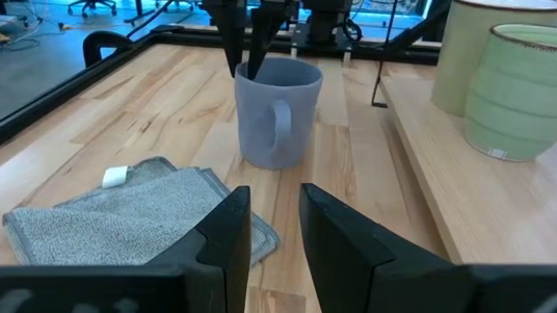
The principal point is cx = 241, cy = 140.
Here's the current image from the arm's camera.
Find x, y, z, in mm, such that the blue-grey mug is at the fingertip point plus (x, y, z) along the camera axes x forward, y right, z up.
192, 21, 58
